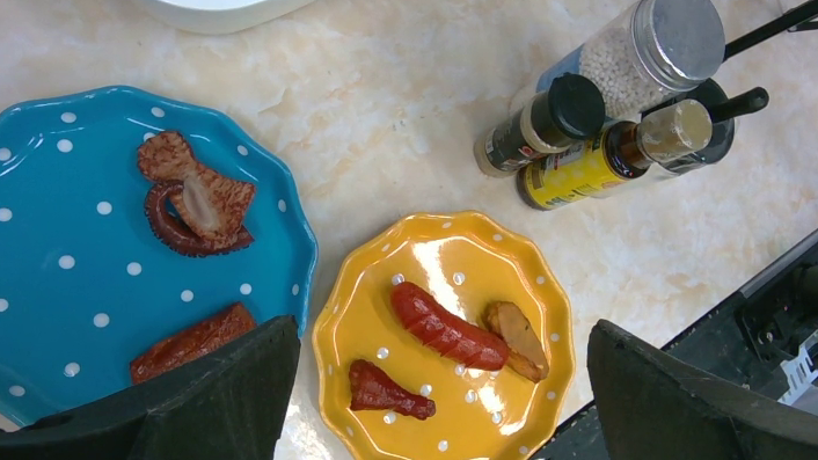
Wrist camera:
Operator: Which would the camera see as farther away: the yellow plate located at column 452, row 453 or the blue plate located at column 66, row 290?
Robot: The yellow plate is farther.
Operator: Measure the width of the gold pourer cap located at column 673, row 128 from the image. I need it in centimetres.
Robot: My estimate is 2.7 cm.
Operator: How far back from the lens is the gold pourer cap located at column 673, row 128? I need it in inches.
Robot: Looks like 10.4 in.
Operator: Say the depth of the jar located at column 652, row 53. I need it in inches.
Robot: I'd estimate 10.7 in.
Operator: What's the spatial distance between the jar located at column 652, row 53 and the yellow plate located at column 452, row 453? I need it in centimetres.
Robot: About 28.3 cm.
